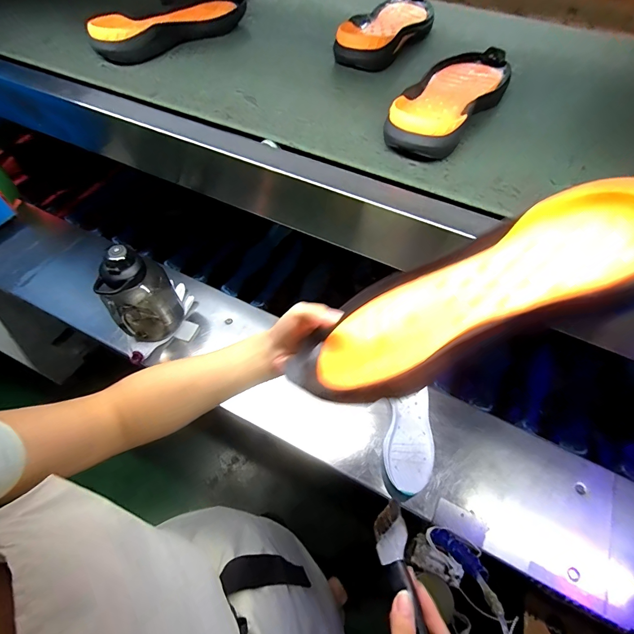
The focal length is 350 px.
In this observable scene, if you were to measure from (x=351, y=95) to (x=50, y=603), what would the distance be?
0.641m

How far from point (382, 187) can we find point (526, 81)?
35.1cm

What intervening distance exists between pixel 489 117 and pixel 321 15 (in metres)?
0.380

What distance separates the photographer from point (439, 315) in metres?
0.299

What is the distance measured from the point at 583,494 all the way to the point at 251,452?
995 millimetres

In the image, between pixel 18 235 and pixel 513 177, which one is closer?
pixel 513 177

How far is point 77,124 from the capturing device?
59.4 cm

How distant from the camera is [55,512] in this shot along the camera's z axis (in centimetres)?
21.0

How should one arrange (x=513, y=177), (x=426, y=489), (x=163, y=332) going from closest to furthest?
(x=513, y=177) → (x=426, y=489) → (x=163, y=332)

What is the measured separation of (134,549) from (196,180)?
0.650 meters

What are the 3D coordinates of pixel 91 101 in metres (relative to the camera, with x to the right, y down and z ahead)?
(-0.351, -0.335, 0.538)

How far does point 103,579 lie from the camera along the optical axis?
19.2 cm

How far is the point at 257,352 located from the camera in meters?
0.374

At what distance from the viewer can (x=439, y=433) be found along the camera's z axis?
67.5 cm

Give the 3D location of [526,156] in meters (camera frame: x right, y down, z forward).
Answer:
(0.284, -0.218, 0.467)

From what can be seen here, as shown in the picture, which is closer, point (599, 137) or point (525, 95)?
point (599, 137)

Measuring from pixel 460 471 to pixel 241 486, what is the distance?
0.853 m

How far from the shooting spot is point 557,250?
26.8 cm

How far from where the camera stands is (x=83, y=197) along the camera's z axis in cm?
109.5

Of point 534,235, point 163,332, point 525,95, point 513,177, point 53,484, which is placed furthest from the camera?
point 163,332

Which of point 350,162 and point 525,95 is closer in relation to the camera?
point 350,162

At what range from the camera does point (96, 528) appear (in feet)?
0.734

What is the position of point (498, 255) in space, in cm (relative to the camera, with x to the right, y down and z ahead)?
(15.4, -5.2, 29.3)
